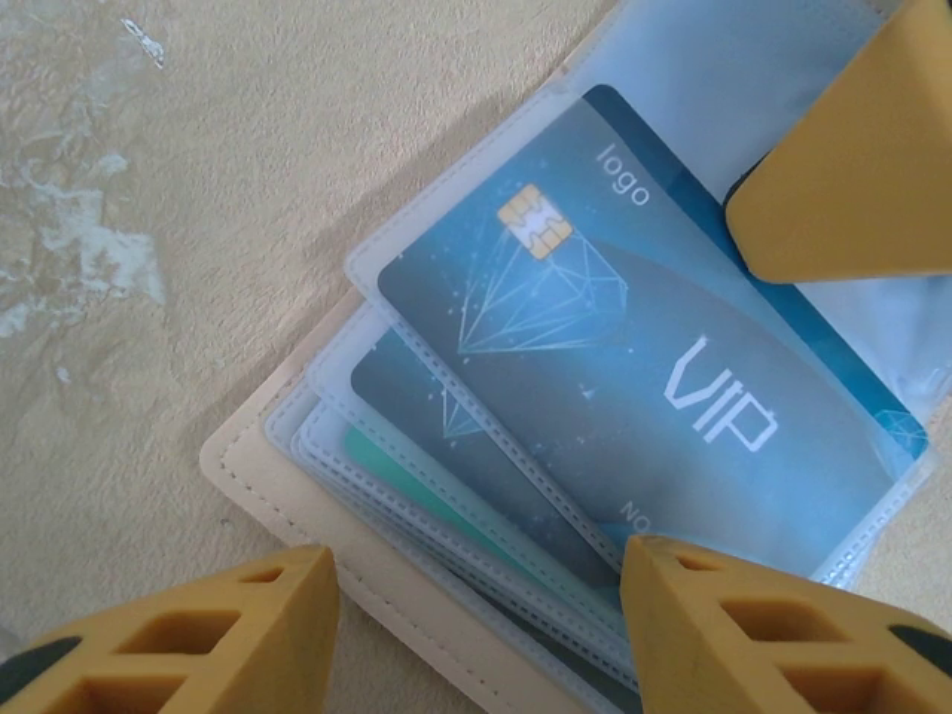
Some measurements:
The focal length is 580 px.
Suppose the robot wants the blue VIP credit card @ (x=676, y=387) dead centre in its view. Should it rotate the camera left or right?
right
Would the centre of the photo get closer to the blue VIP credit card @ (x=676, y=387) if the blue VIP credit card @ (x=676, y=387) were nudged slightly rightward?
no
